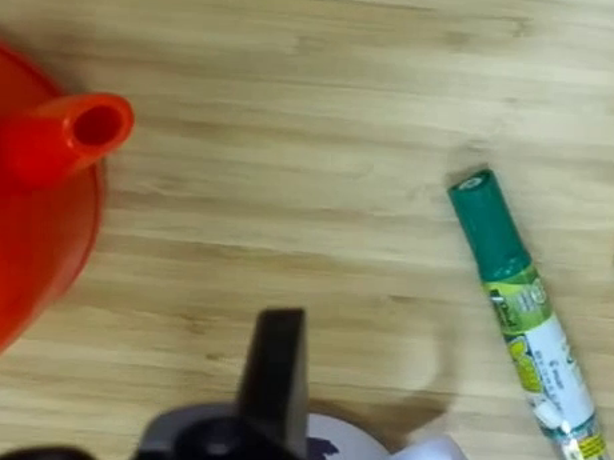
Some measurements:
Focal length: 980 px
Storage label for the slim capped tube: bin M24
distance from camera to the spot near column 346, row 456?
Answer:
14.0 in.
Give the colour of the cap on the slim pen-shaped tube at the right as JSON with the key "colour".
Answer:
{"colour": "green"}
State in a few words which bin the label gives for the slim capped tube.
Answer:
Bin M24
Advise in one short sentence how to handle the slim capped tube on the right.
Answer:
Grip it gently across the middle of its body so it doesn't roll or lose its cap.
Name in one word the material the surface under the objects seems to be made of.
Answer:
Wood
